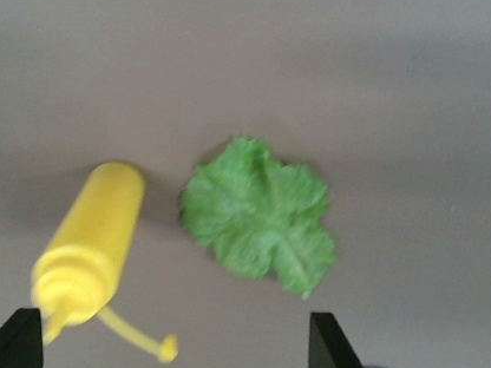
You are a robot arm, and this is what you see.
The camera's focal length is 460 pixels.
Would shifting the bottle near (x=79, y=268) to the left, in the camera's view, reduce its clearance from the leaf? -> no
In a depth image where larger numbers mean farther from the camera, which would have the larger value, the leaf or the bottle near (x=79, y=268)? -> the leaf
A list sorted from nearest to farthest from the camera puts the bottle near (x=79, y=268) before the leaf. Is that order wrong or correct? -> correct
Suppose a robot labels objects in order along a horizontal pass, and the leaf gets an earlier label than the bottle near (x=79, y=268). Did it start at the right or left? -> right
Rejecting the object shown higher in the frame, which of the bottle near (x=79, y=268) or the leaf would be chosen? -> the bottle
